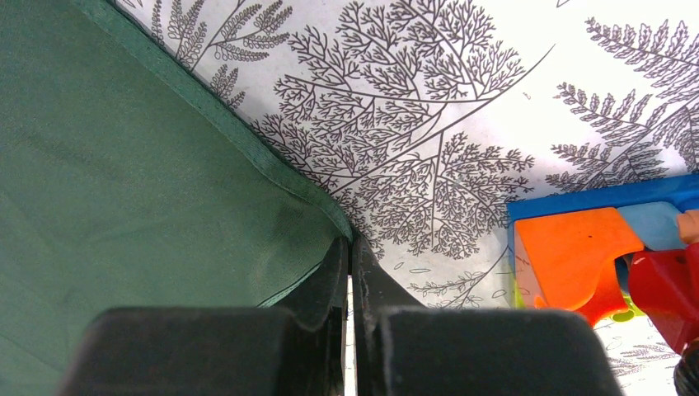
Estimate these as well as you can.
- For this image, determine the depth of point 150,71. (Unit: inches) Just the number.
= 4.7
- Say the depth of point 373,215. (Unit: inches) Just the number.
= 5.7
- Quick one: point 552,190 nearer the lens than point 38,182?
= yes
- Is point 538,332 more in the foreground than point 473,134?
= yes
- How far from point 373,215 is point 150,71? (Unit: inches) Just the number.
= 3.7
